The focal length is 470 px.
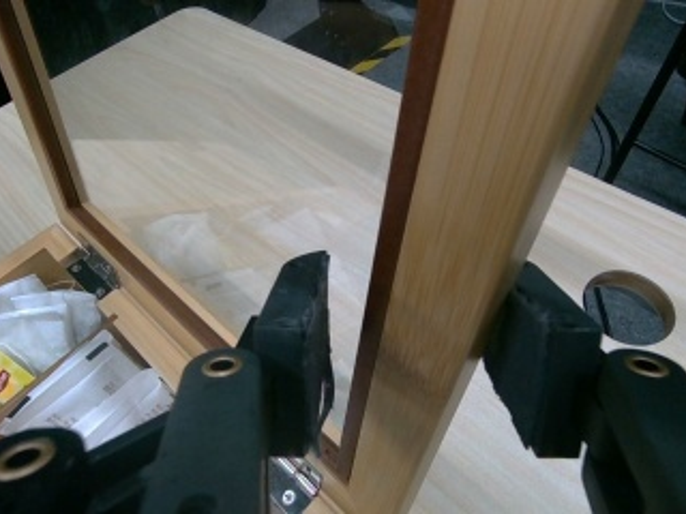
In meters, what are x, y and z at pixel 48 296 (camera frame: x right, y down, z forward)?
(-0.139, 0.019, 0.225)

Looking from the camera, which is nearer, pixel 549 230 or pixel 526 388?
pixel 526 388

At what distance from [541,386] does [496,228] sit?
0.094 ft

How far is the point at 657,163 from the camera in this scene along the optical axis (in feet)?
3.676

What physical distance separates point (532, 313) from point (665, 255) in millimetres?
268

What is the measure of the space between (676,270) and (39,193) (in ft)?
1.530

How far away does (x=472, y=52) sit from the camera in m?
0.054

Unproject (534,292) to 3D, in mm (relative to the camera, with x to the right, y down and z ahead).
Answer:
(34, 6, 80)

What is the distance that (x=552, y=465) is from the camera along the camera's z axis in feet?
0.727

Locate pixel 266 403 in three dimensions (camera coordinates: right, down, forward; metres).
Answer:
(-0.011, 0.021, 0.068)

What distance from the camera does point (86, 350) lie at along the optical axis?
206 millimetres

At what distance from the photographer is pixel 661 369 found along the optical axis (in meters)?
0.067

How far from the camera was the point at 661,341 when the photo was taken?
24.9cm

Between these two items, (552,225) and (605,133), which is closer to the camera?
(552,225)

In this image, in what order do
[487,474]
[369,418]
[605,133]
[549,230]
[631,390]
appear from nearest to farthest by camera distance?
[631,390] < [369,418] < [487,474] < [549,230] < [605,133]

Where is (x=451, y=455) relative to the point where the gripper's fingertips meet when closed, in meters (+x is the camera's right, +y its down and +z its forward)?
(0.041, 0.091, 0.119)

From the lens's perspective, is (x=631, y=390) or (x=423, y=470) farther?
(x=423, y=470)

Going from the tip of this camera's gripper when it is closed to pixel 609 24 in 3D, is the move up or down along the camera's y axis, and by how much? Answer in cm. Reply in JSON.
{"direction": "up", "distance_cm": 3.2}

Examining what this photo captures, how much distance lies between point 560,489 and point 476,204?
0.211m

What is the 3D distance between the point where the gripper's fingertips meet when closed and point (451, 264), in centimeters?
4.3

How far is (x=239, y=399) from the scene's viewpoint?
0.208 ft

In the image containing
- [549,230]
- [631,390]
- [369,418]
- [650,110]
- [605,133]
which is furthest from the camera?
[605,133]

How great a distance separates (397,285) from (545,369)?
0.027 metres

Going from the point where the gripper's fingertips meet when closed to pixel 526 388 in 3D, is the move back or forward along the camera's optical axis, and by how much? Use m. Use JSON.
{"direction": "back", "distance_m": 0.035}

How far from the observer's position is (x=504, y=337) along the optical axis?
0.084 m

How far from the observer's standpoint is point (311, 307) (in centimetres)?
7.9

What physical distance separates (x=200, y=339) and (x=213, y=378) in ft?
0.411
